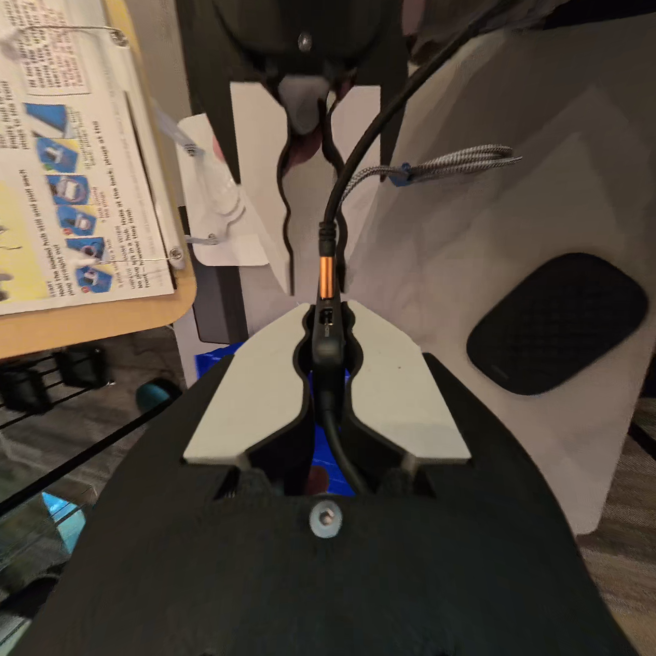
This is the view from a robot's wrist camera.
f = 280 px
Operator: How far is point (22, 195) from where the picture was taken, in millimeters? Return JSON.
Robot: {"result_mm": 252}
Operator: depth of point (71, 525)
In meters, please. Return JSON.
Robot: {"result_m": 2.792}
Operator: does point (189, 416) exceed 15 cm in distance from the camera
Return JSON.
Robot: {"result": false}
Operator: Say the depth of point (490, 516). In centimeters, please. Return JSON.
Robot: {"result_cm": 5.3}
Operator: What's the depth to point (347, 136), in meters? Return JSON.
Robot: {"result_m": 0.135}
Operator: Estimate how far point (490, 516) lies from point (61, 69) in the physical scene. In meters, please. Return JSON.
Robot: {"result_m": 0.418}
